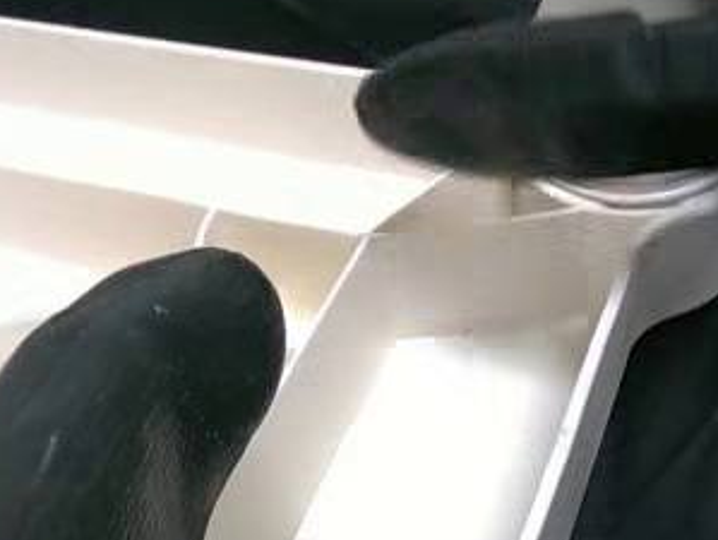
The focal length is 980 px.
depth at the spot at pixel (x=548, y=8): 0.185 m.
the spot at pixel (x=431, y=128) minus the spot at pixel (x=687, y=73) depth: 0.032 m.
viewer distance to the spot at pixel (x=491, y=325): 0.196 m.
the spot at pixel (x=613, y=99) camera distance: 0.149 m.
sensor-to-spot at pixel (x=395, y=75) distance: 0.174 m.
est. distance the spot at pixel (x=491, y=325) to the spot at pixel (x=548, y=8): 0.063 m.
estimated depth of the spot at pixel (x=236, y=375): 0.089 m.
